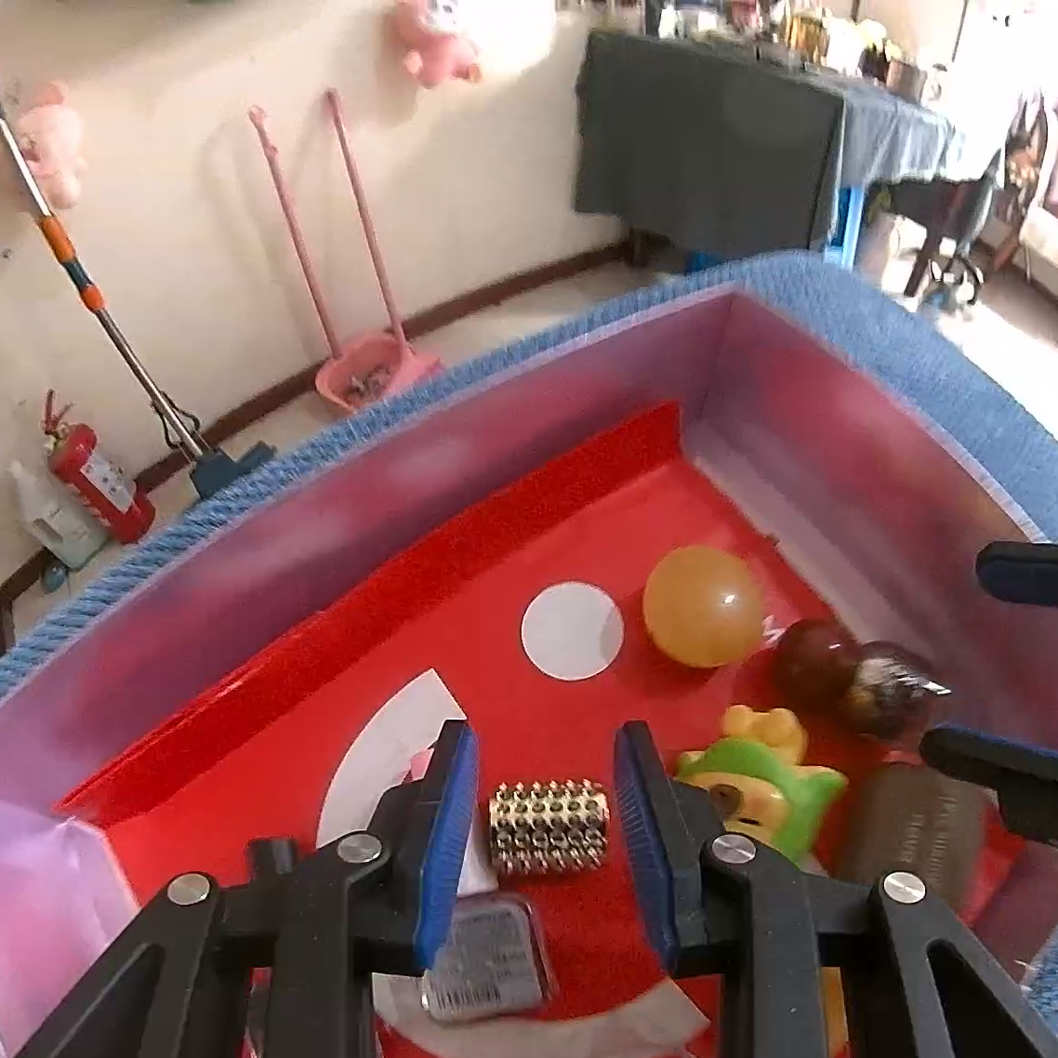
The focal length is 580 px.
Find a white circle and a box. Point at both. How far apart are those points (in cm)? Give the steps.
White circle: at (574, 633), depth ≈ 17.8 cm
Box: at (452, 522), depth ≈ 16.6 cm
Offset in the image plane ≈ 4.9 cm
Depth offset = 17.8 - 16.6 = 1.2 cm
Distance = √(offset in the image plane² + depth offset²) = √(4.9² + 1.2²) = 5.0 cm
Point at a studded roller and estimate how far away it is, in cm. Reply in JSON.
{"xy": [548, 824], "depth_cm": 13.5}
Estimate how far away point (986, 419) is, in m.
0.235
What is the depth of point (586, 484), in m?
0.188
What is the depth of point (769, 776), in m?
0.124
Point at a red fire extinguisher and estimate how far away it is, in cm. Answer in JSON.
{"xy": [96, 480], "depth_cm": 89.5}
